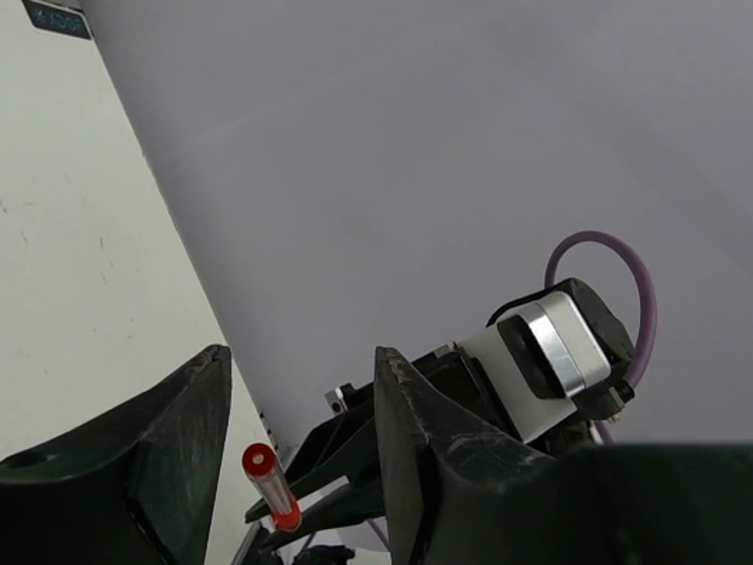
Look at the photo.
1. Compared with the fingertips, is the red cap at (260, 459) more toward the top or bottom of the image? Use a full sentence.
The red cap at (260, 459) is closer to the bottom edge than the fingertips.
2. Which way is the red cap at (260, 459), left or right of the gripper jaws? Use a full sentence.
The red cap at (260, 459) lies to the gripper's left.
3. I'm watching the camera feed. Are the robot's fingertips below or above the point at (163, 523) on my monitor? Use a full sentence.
In the shot, the robot's fingertips are above the point at (163, 523).
